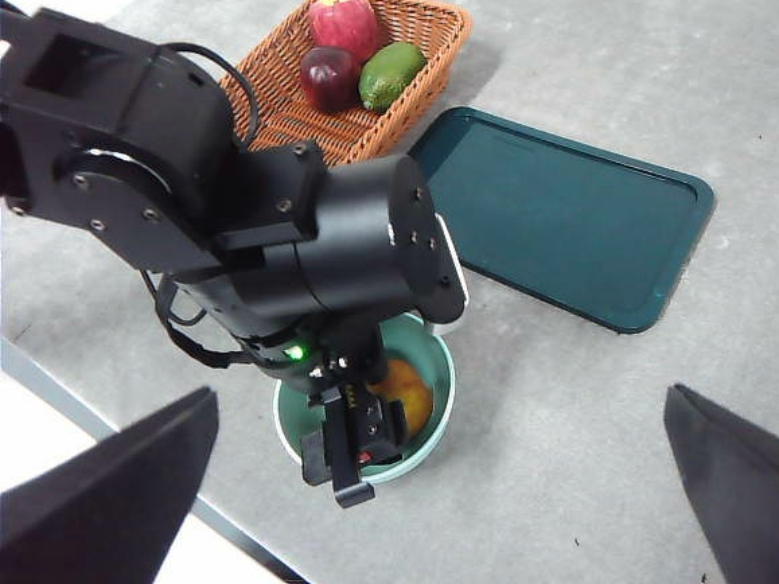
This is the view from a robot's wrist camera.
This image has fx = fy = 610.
Question: What would a ruler say the plate is, lengthwise? I need it in centimetres.
Answer: 27.0 cm

Question: Which is closer to the camera if you compare the plate and the bowl?
Answer: The bowl

Question: how far is it the plate near (565, 213) to the bowl near (433, 384)
I need it in centimetres.
Answer: 19.8 cm

